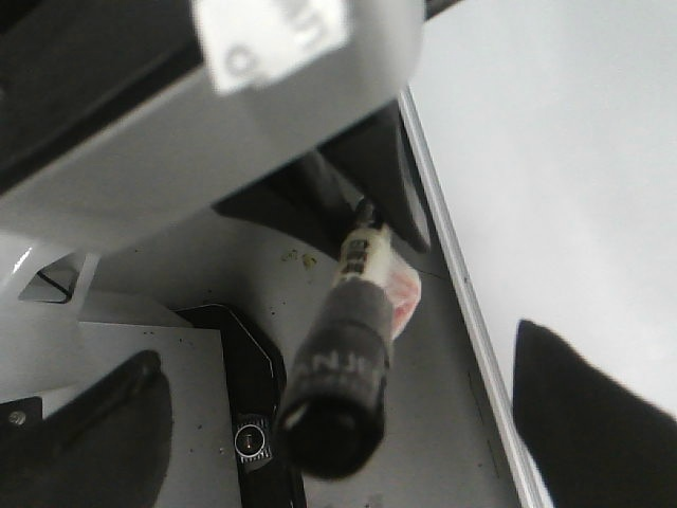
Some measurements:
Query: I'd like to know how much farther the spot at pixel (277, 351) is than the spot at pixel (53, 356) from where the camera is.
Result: 58.3 cm.
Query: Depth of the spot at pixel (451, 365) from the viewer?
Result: 110.1 cm.
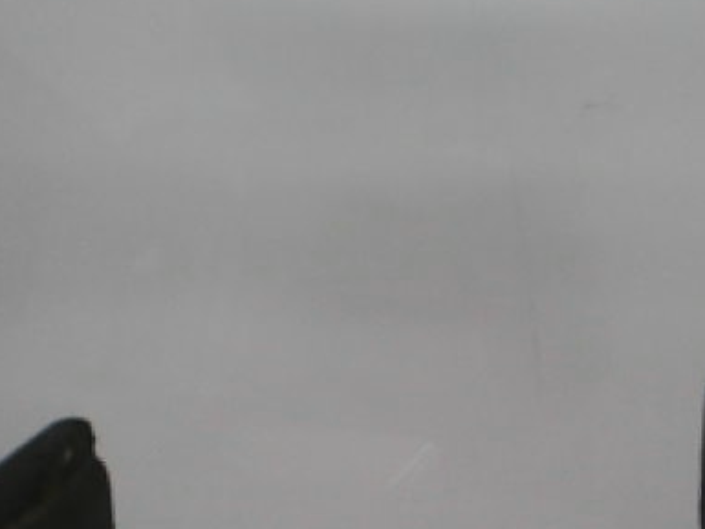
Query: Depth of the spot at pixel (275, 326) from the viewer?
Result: 36.2 cm.
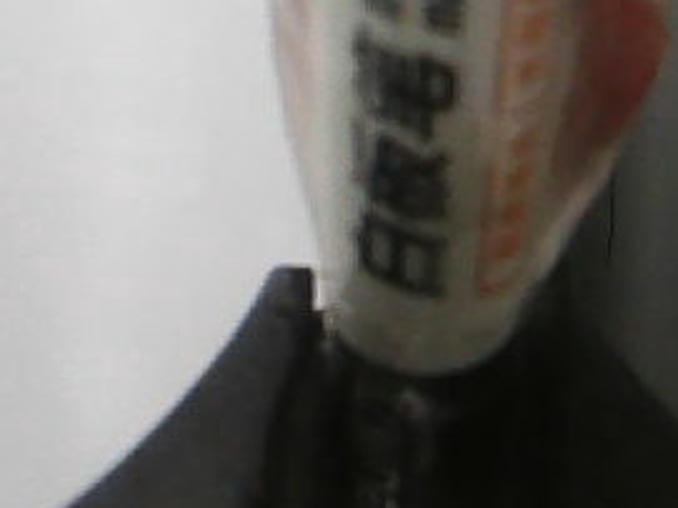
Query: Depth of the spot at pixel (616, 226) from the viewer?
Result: 107.0 cm.
